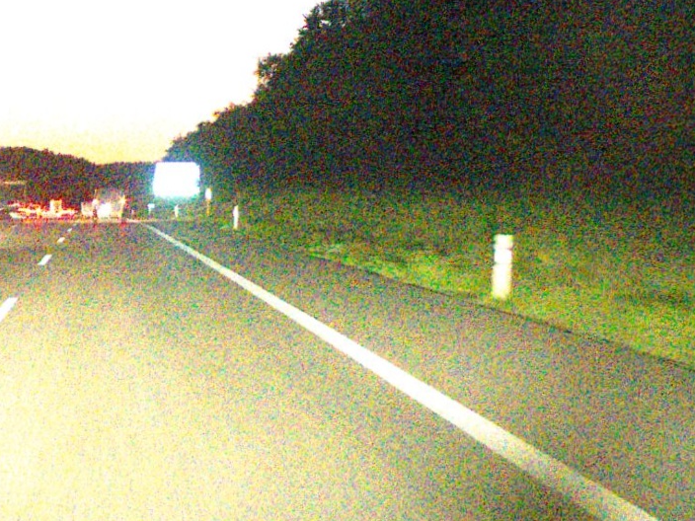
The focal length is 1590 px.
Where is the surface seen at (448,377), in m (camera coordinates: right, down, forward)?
(0.87, 0.96, 14.18)

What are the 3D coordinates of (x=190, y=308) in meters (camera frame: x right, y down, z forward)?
(-2.13, 0.63, 21.66)

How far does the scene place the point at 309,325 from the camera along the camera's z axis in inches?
755

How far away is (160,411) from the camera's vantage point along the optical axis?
449 inches

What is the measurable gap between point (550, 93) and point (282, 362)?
3735 cm

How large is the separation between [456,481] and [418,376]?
16.9 ft

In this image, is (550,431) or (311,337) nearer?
(550,431)

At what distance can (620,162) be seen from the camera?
3807 centimetres

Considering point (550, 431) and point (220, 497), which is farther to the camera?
point (550, 431)

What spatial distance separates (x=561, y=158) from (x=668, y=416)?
3256 centimetres

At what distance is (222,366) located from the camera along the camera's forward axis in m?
14.5

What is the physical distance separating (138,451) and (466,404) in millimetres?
3597

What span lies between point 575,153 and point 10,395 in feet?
109

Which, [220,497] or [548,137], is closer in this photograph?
[220,497]

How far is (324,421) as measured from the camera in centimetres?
1108

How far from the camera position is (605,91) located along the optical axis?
45.4 metres

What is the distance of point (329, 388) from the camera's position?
13110 mm

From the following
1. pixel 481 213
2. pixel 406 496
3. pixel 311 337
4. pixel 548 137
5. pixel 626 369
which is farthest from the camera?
pixel 548 137

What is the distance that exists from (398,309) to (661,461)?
12583 mm

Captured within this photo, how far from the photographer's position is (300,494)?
27.6ft

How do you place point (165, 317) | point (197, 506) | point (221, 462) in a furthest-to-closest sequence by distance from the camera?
point (165, 317) > point (221, 462) > point (197, 506)

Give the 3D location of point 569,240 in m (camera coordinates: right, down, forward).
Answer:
(4.59, -0.41, 34.33)

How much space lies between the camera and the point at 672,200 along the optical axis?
31900 millimetres
